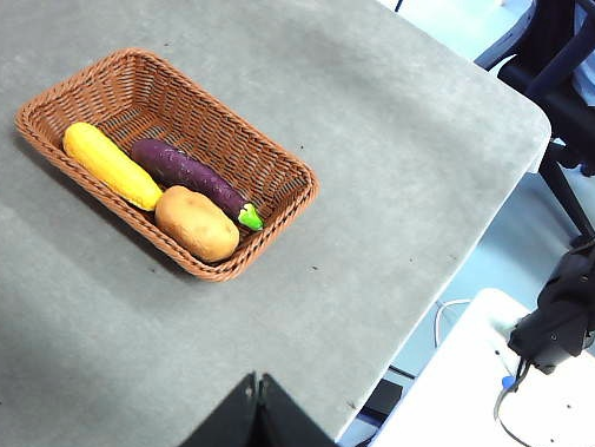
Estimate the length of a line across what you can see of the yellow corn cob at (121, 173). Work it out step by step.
Real size ≈ 12.3 cm
Edge pixels: (67, 128), (156, 203)
Size in pixels = sqrt((156 - 67)^2 + (203 - 128)^2) = 116 px
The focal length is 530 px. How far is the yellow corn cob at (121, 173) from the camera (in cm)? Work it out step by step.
Depth = focal length * real size / size in pixels = 530 * 12.3 / 116 = 56.2 cm
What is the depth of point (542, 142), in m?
0.81
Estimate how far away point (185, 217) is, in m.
0.55
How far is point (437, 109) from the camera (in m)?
0.80
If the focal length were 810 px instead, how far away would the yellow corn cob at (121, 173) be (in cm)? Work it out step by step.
Depth = focal length * real size / size in pixels = 810 * 12.3 / 116 = 85.9 cm
